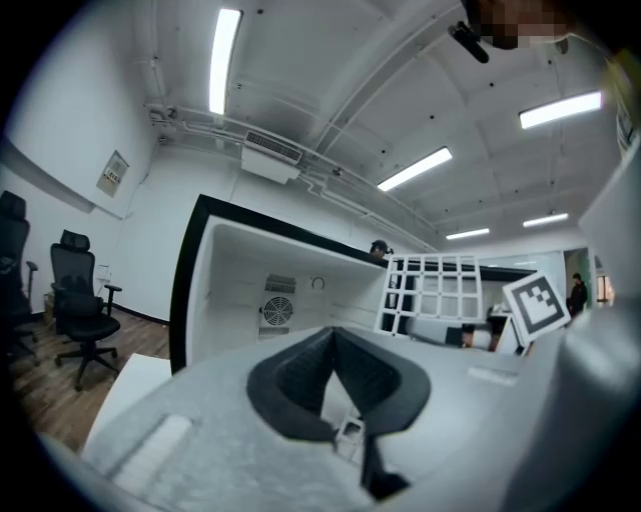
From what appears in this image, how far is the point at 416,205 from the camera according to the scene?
3720 millimetres

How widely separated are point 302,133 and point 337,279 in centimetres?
263.8

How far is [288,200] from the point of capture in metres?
2.779

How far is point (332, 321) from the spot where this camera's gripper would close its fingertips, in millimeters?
387

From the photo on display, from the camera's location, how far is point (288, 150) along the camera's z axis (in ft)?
6.413

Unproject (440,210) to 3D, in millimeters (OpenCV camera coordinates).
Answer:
(3319, -1271, 3646)

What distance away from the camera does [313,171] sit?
2.499 metres

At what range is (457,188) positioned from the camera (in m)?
2.640

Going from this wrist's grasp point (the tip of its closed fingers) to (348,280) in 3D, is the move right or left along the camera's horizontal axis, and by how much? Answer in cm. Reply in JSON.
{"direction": "right", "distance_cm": 6.3}

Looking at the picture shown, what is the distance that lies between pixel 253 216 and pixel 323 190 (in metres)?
2.676

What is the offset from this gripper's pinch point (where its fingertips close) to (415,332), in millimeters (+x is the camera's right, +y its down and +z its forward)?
(107, 46, 53)

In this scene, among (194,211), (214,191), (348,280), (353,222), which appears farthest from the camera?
(353,222)

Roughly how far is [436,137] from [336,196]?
202.1 centimetres

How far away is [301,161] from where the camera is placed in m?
2.383

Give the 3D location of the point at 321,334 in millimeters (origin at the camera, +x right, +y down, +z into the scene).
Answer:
(-3, 55, 96)

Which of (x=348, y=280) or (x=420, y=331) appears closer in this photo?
(x=420, y=331)

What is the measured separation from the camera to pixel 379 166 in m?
2.723

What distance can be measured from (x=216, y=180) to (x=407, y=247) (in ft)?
17.223

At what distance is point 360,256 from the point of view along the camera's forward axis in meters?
0.303

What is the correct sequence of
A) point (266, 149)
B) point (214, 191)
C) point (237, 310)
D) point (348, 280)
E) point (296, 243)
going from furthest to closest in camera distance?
1. point (214, 191)
2. point (266, 149)
3. point (348, 280)
4. point (237, 310)
5. point (296, 243)

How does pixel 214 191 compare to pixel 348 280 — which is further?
pixel 214 191

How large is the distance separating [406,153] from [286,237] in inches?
122.38

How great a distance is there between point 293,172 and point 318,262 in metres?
2.417

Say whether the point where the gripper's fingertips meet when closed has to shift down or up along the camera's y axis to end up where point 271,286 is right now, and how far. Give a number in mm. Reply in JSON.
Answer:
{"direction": "down", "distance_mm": 35}

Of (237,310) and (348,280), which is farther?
(348,280)

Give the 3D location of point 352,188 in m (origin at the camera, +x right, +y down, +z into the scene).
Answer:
(0.605, -1.471, 3.171)

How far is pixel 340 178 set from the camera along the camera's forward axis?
285.0 centimetres
